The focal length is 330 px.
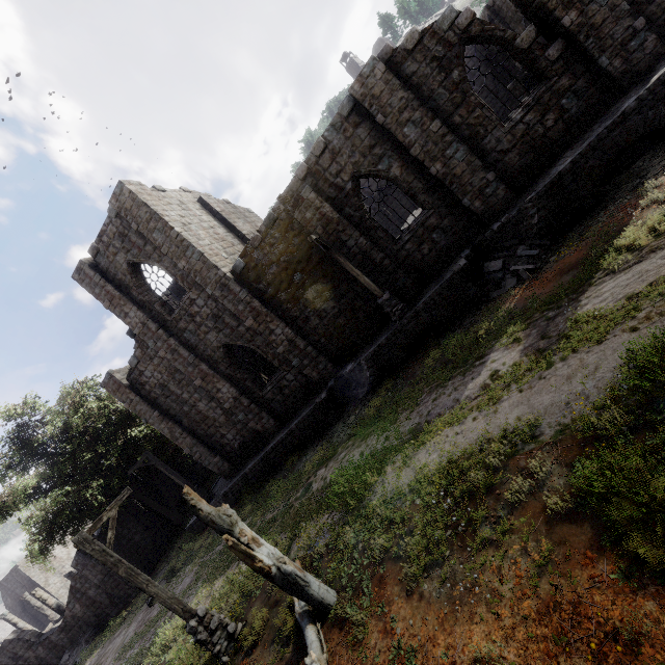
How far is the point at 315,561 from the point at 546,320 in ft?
26.9

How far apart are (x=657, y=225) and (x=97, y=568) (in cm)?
3110

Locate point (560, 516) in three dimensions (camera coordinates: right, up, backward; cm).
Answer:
(317, -256, -462)

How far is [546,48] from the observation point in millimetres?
10688

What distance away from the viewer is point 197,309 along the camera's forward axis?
1633cm

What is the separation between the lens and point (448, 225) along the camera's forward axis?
13.0m

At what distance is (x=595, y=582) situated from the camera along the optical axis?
380cm

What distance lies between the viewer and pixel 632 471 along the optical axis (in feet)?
13.6

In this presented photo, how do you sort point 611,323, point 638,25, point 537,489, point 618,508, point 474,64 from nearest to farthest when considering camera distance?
point 618,508
point 537,489
point 611,323
point 638,25
point 474,64

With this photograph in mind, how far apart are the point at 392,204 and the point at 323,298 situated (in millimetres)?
15309

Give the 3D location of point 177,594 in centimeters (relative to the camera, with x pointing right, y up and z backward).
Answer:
(-679, -1147, -1453)

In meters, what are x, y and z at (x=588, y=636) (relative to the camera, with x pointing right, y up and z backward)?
(2.73, -3.24, -3.55)

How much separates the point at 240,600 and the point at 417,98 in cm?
1711

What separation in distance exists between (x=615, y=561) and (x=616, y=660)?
2.99 feet

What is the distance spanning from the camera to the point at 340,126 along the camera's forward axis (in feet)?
40.9

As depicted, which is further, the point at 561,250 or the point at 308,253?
the point at 308,253

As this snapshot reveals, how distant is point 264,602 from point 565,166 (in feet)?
49.6

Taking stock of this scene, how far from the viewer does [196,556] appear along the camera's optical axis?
1572 cm

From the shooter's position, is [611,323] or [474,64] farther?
[474,64]

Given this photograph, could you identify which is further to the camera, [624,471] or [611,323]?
[611,323]

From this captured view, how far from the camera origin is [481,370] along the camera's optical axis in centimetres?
859

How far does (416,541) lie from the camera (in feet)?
20.2

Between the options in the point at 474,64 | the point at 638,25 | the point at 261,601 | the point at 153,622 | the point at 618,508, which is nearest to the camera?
the point at 618,508
